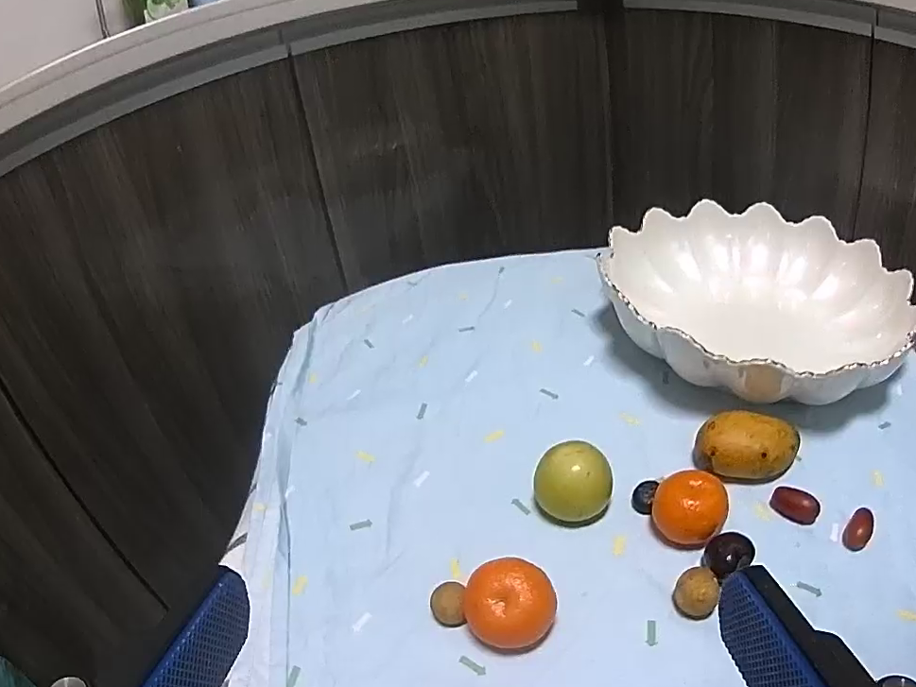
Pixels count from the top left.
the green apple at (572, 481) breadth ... 5 centimeters
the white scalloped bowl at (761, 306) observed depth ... 50 centimeters
